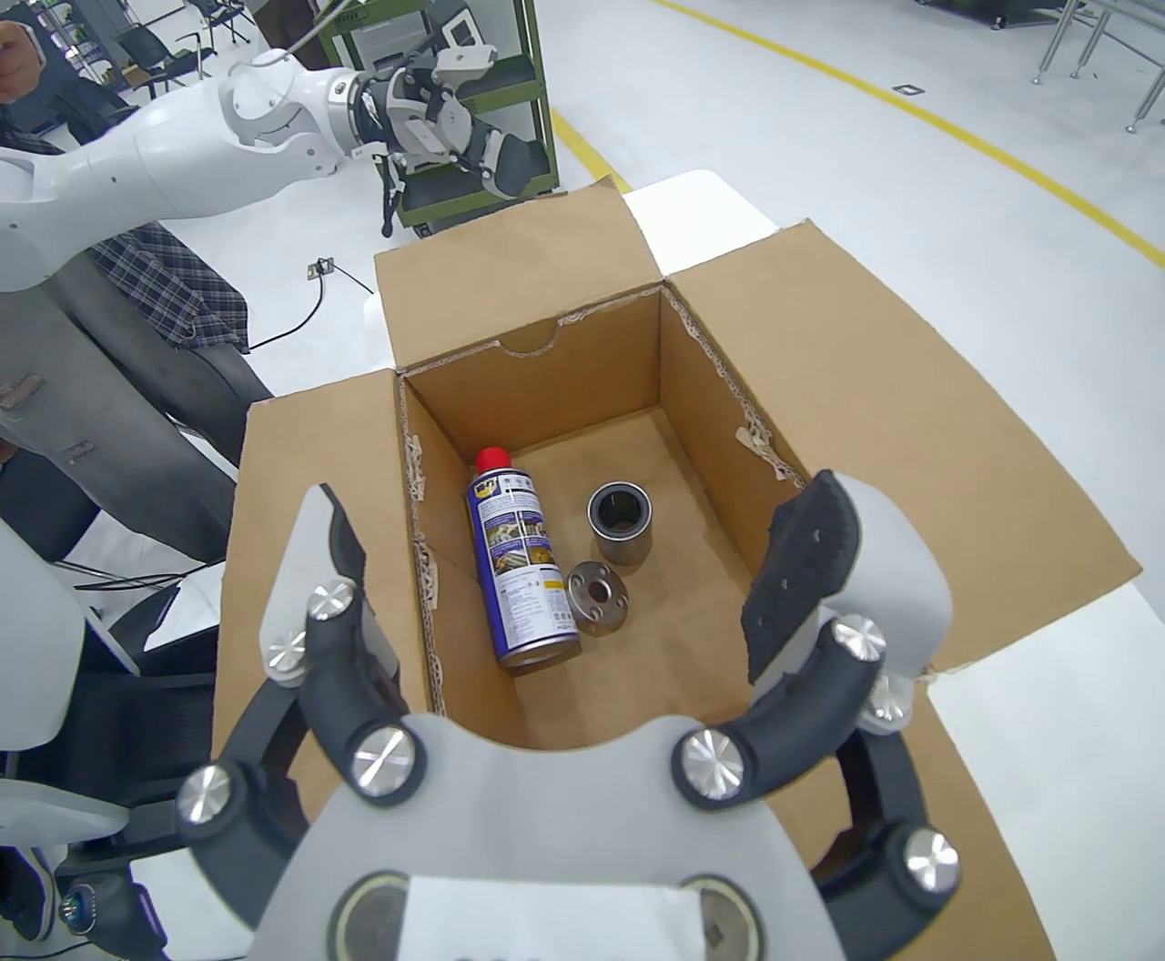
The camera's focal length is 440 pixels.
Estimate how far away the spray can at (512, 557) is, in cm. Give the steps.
True size ≈ 6.1 cm
Opposite edges: (478, 567), (551, 547)
Size in pixels = √((551 − 478)² + (567 − 547)²) = 76 px
Distance from the camera = focal length × true size / size in pixels = 440 × 6.1 / 76 = 35.3 cm
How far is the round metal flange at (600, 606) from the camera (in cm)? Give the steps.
True size ≈ 6.0 cm
Opposite edges: (588, 561), (608, 633)
Size in pixels = √((608 − 588)² + (633 − 561)²) = 75 px
Distance from the camera = focal length × true size / size in pixels = 440 × 6.0 / 75 = 35.2 cm
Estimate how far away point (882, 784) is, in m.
0.063
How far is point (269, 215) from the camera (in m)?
2.285
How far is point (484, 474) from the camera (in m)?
0.391
